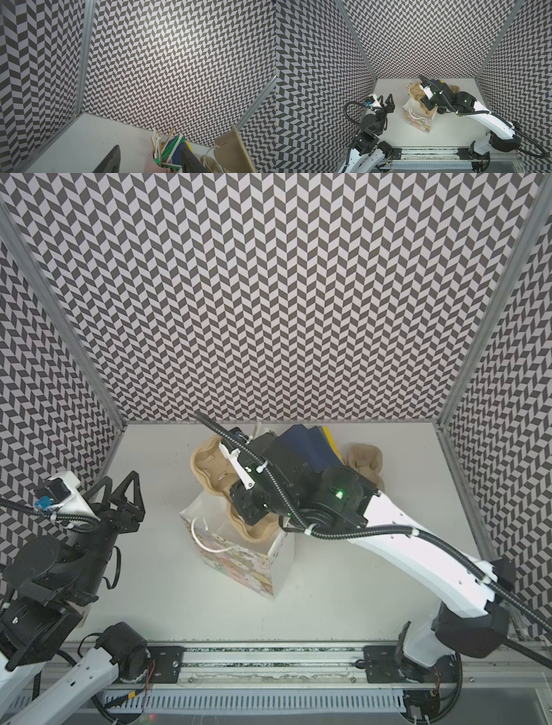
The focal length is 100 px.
I want to point straight at the pink cup at (158,164). In my camera view, up or down?
Down.
Operator check: the pink cup at (158,164) left or right of TCP?
Right.
What is the depth value of the pink cup at (158,164)? No need to be exact.
40 cm.
